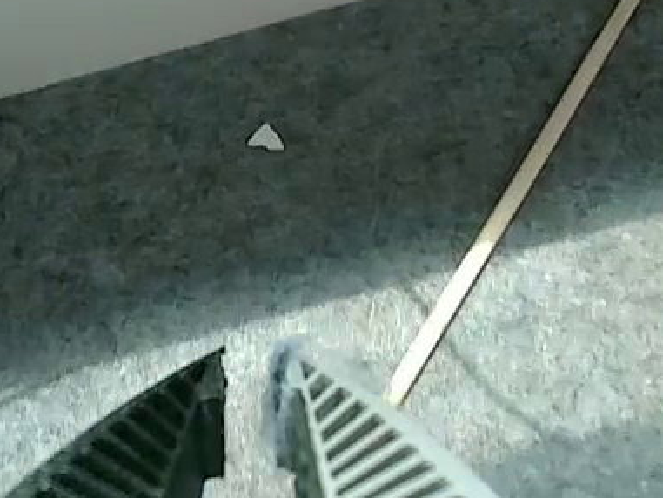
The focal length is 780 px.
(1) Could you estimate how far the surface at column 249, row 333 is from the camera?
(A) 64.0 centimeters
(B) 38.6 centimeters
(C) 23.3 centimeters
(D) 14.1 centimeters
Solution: (C)
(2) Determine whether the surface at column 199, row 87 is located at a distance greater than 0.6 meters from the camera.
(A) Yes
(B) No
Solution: (B)
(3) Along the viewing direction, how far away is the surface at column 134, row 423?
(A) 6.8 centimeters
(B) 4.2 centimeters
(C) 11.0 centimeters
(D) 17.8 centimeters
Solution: (C)
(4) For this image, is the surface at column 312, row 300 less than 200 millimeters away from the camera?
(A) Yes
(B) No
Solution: (B)
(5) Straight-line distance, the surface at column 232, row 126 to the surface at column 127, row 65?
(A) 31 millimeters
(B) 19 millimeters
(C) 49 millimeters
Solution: (C)
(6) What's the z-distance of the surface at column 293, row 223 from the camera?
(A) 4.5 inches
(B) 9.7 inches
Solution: (B)
